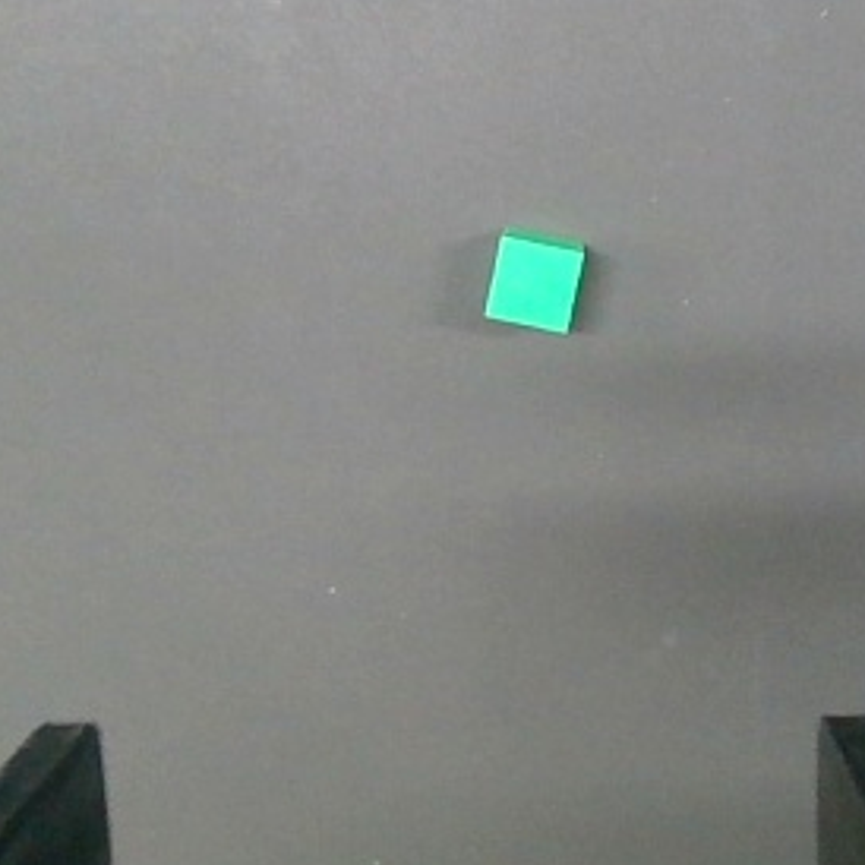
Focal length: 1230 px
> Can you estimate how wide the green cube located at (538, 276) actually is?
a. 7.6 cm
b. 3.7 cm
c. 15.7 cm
b
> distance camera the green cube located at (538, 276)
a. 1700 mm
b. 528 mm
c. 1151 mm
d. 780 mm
b
